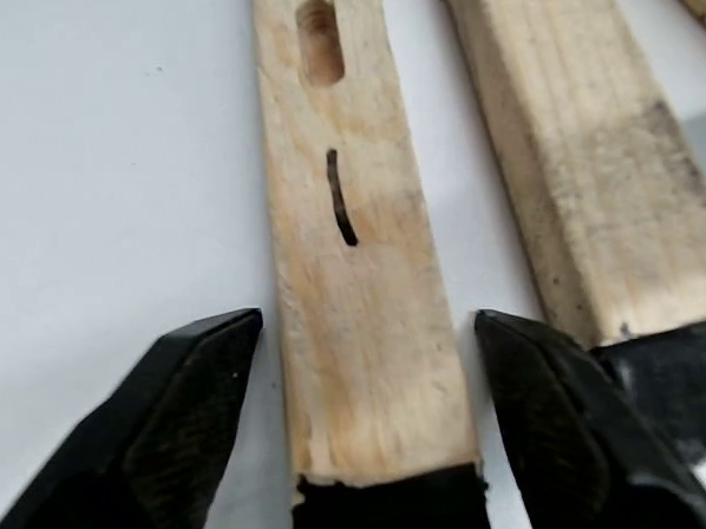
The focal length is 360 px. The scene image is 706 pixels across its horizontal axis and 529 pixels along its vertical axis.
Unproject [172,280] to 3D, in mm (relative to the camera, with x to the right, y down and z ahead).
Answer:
(-53, 5, 107)

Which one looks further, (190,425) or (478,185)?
(478,185)

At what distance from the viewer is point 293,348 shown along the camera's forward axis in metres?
0.076

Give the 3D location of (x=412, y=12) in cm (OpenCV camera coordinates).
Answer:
(2.2, -9.1, 13.6)

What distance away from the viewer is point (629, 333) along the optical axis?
0.243 ft

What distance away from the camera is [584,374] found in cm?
6.0

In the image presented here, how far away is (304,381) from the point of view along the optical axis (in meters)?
0.074

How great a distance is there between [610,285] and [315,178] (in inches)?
2.79

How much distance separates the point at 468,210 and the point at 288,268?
5.9 cm

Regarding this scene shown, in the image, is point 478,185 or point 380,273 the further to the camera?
point 478,185

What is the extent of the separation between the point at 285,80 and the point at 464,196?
62 millimetres

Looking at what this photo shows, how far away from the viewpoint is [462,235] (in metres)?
0.107

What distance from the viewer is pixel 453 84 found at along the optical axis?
12.4 cm

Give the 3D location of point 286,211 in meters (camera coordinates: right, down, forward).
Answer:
(-0.016, -0.012, 0.086)

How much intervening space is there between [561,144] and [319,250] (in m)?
0.065

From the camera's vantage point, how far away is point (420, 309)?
0.254 ft

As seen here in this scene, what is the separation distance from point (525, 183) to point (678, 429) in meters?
0.065

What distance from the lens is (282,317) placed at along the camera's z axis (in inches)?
3.11

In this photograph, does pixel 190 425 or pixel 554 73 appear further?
pixel 554 73

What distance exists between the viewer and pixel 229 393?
0.078 m

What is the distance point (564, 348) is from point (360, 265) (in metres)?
0.044
